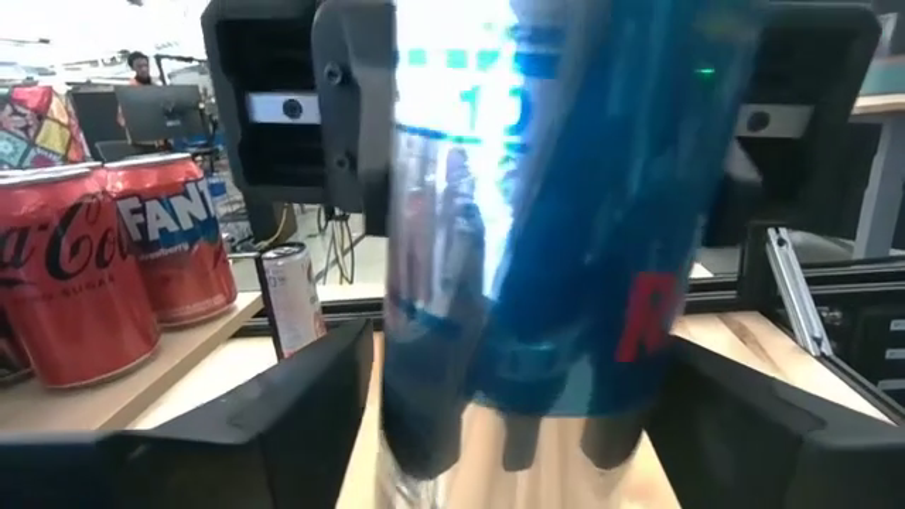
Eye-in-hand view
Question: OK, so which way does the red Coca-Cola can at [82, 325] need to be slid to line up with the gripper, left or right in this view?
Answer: right

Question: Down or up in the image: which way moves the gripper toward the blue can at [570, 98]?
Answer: up

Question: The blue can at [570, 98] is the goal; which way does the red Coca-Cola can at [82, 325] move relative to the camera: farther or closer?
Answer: closer

